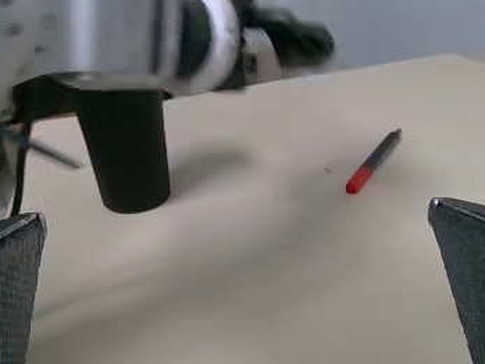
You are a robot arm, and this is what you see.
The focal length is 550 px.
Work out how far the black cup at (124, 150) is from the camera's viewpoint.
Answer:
Its depth is about 43.8 centimetres.
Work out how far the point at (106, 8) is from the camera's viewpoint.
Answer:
Its depth is about 26.0 centimetres.
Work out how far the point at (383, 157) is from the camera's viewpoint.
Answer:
Its depth is about 49.7 centimetres.
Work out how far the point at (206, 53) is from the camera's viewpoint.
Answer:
Its depth is about 30.9 centimetres.
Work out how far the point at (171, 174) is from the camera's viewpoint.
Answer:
Its depth is about 52.7 centimetres.
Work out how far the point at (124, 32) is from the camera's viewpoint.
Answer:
Its depth is about 26.9 centimetres.
